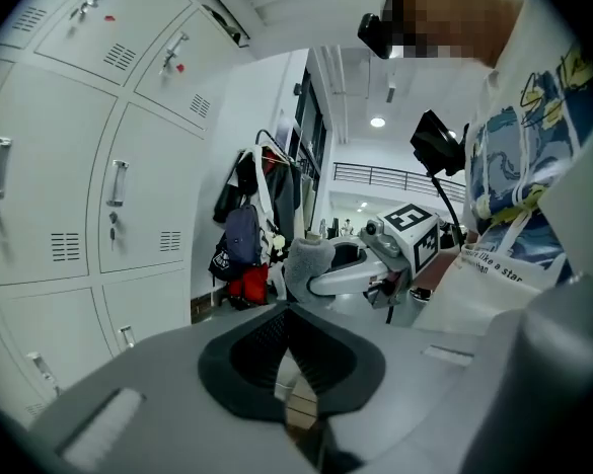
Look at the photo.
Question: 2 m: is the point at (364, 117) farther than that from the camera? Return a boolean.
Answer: true

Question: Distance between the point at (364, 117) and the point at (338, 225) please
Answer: approx. 3.95 m

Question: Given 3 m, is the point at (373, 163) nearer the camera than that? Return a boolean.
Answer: false

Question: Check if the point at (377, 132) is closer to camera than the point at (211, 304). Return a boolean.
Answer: false

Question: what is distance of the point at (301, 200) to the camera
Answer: approx. 1.35 m

